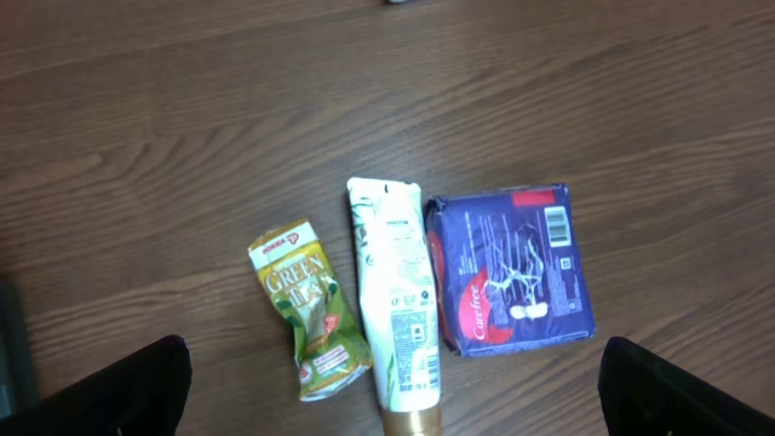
[request] In this picture, the purple pack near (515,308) is left of the gripper or right? Answer in a sentence.
[reply] Relative to the gripper, the purple pack is on the right.
[request] How far across, left or right, is the barcode near (555,213) from the jaws (cm)? No need to be exact. Answer in a sentence.
[reply] Measured sideways from the fingers, the position of the barcode near (555,213) is 14 cm right.
[request] How far across, left or right, is the green packet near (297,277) from the jaws (cm)? No need to be exact. Answer in a sentence.
[reply] For the fingers to line up with the green packet, the hand should shift 7 cm left.
[request] gripper axis vs the white tube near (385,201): inside 4 cm?
[reply] No
